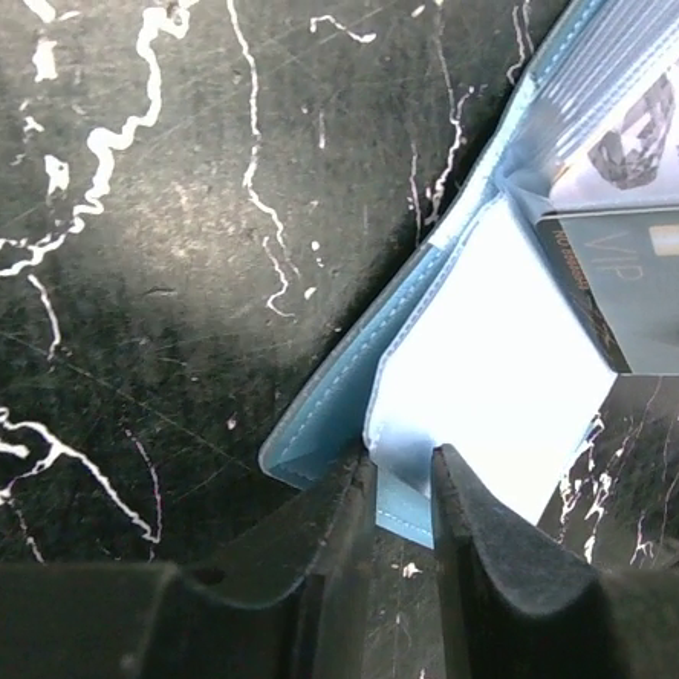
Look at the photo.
Input: How far must the arm move sideways so the gripper is aligned with the card holder at (x=320, y=424)?
Output: 0.6 inches left
